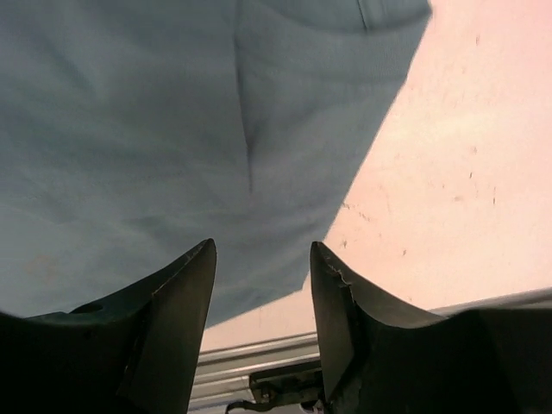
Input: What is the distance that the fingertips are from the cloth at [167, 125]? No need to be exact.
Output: I'd put it at 0.08 m.
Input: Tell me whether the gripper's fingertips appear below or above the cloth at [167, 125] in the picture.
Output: The gripper's fingertips appear below the cloth at [167, 125] in the picture.
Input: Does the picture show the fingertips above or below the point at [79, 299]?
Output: In the picture, the fingertips are above the point at [79, 299].
